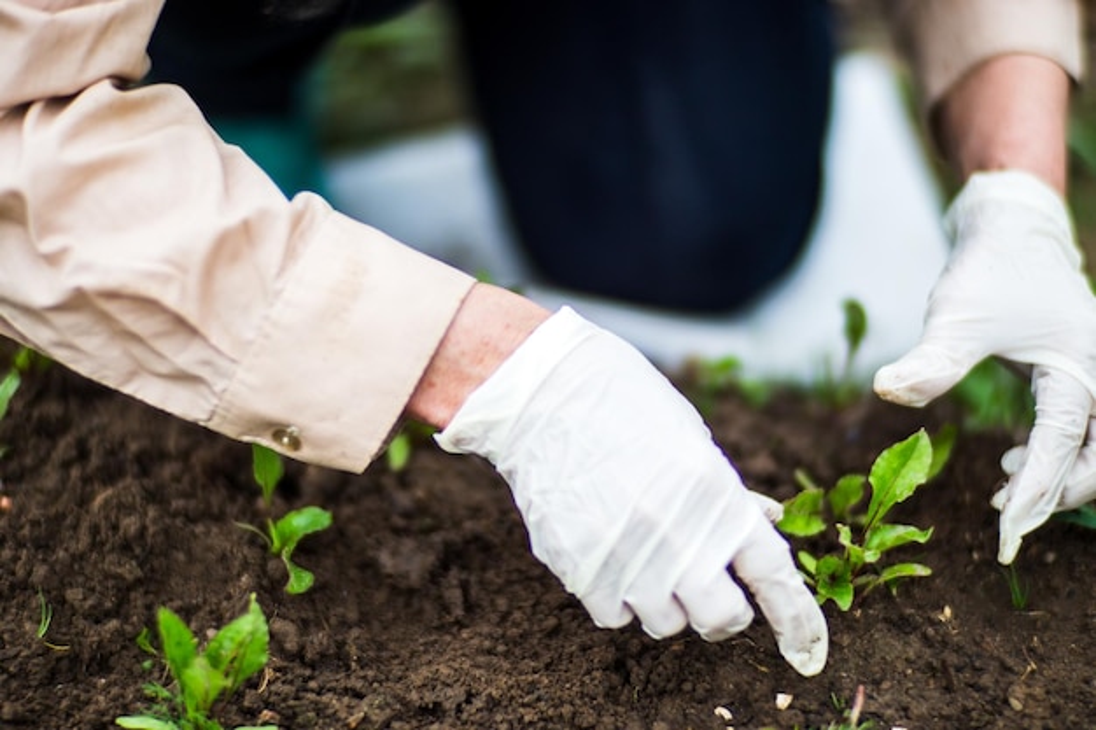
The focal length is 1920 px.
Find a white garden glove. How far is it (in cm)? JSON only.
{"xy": [631, 494], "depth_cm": 77.8}
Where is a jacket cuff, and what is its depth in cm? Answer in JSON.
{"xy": [340, 349], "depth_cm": 78.9}
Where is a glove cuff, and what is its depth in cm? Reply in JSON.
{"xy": [513, 387], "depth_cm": 79.0}
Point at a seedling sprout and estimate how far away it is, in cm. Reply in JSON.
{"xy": [865, 524], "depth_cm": 84.2}
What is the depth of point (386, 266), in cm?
79.6
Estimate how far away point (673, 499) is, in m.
0.78
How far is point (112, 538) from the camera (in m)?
0.85
